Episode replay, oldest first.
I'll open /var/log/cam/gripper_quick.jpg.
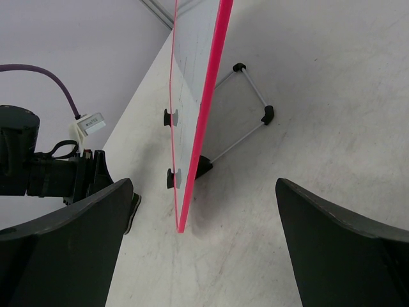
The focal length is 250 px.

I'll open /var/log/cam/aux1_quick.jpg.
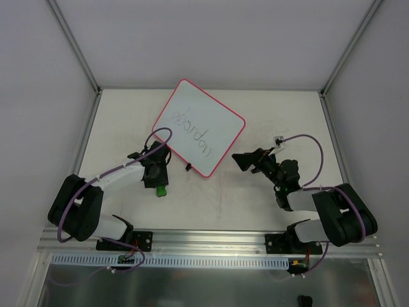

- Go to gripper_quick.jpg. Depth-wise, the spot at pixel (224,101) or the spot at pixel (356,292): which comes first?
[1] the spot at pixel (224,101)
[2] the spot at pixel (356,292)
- [2]
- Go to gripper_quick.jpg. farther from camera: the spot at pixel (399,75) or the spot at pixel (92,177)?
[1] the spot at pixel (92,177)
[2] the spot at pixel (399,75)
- [1]
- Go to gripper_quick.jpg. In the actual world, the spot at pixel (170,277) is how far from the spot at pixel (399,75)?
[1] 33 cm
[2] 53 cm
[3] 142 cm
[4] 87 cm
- [1]
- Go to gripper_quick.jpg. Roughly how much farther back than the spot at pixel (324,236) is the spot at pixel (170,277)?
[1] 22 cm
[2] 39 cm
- [1]
